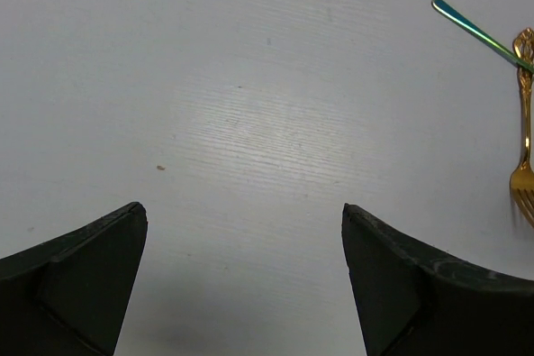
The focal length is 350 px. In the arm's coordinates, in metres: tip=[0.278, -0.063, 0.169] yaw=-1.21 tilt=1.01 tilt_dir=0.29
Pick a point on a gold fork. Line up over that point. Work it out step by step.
Gold fork: at (523, 179)
Where the gripper would land: (230, 214)
Offset right in the picture ≈ 0.275 m
Offset up in the picture ≈ 0.031 m
Picture right, in the arm's axes = (cos(yaw), sin(yaw)) = (cos(-1.21), sin(-1.21)) = (0.353, -0.936)
Picture up, in the arm's axes = (-sin(yaw), cos(yaw)) = (0.936, 0.353)
Move = offset right · picture right + offset up · picture up = 0.275 · (0.353, -0.936) + 0.031 · (0.936, 0.353) = (0.126, -0.246) m
Goal = tip + move = (0.278, -0.063) + (0.126, -0.246) = (0.404, -0.309) m
Distance to move = √(0.126² + (-0.246)²) = 0.276 m
Lined up already (within 0.02 m)? 0.276 ≥ 0.02, so no
